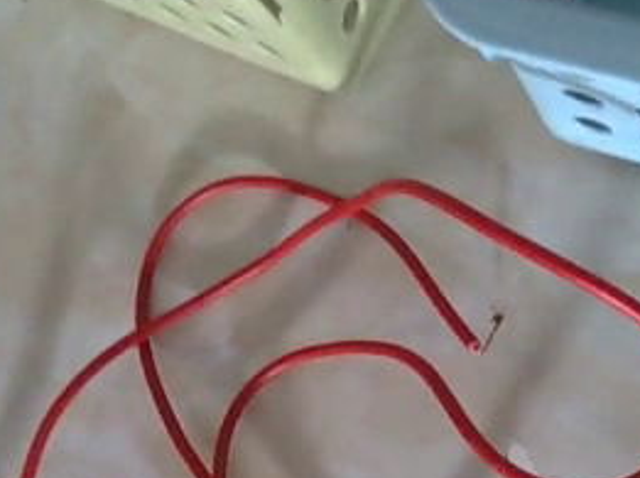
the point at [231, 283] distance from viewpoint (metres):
0.245
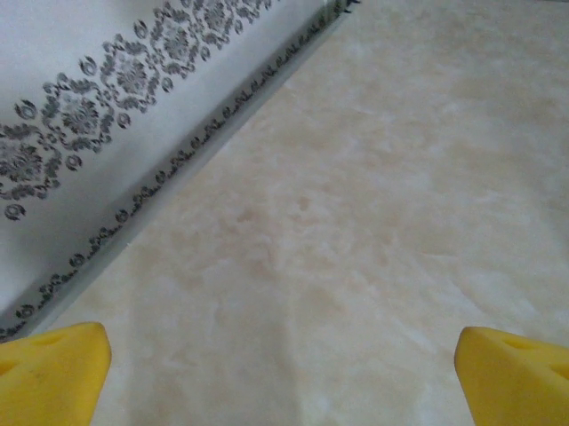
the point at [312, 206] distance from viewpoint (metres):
0.279
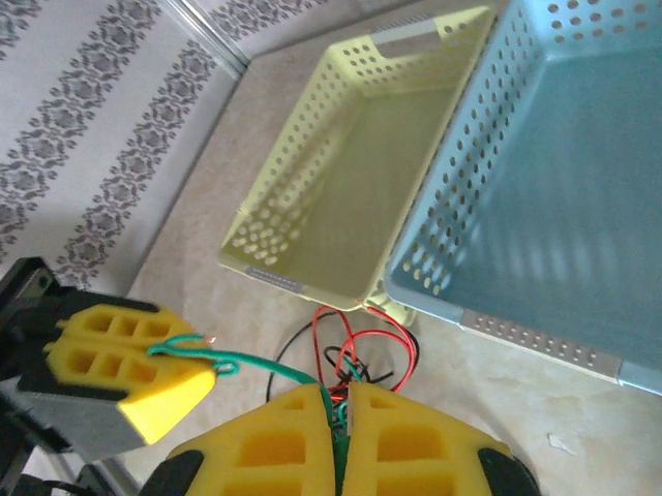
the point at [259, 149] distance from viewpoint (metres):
0.643
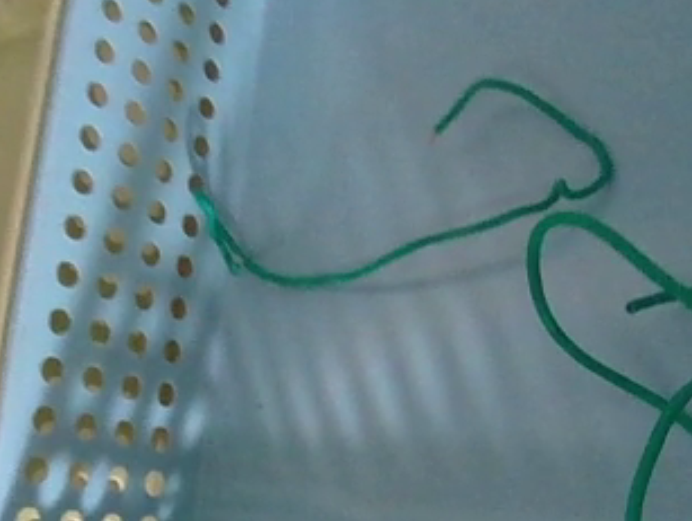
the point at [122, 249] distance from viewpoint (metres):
0.284
